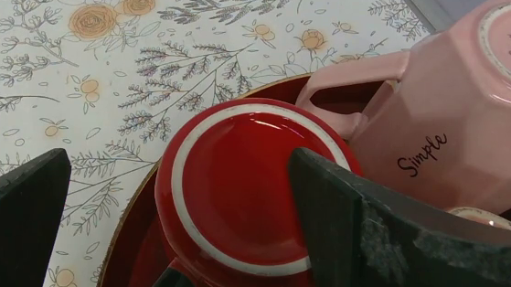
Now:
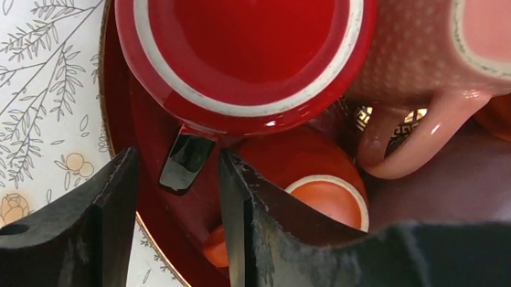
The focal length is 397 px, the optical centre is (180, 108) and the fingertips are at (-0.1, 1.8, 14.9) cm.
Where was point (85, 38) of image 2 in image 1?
[131, 181]
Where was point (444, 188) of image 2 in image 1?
out of view
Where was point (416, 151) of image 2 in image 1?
out of view
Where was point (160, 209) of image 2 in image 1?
out of view
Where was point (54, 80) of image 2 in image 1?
[90, 201]
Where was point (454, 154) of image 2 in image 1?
out of view
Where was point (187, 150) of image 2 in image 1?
out of view
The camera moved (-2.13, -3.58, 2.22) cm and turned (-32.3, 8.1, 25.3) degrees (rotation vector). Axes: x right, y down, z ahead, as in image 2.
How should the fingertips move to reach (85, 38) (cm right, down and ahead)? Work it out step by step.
Same point in image 1: (131, 181)
Lens distortion: small
With the camera's turn undone = (131, 181) rotated by (32.3, -8.1, -25.3) degrees = (56, -16)
Parallax in y = -16 - 38 = -54 px
Pixels from centre = -16 - 108 = -124 px
Depth = (focal length × move down - pixels from centre × move ahead) / parallax = (397 × (-3.58) - (-124) × 2.22) / (-54) = (-1421.26 - (-275.28)) / (-54) = -1145.98 / (-54) = 21.2 cm
Right of the camera = (x - centre x) × depth / focal length = (85 - 180) × 21.2 / 397 = -5.1 cm
Down from the camera = (y - centre y) × depth / focal length = (38 - 108) × 21.2 / 397 = -3.7 cm
From the fingertips = (right, down, depth) - fingertips = (-5.1, -3.7, 21.2) - (-0.1, 1.8, 14.9) = (-5.0, -5.5, 6.3) cm
Between the fingers? no
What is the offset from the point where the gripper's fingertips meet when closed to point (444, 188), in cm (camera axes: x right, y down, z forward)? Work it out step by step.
Same point in image 1: out of view, so can't triangulate
Estimated depth ≈ 14.8 cm
Right of the camera ≈ 10.0 cm
Down from the camera ≈ 3.0 cm
From the fingertips = (right, down, depth) - fingertips = (10.0, 3.0, 14.8) - (-0.1, 1.8, 14.9) = (10.1, 1.2, -0.1) cm
Between the fingers? no
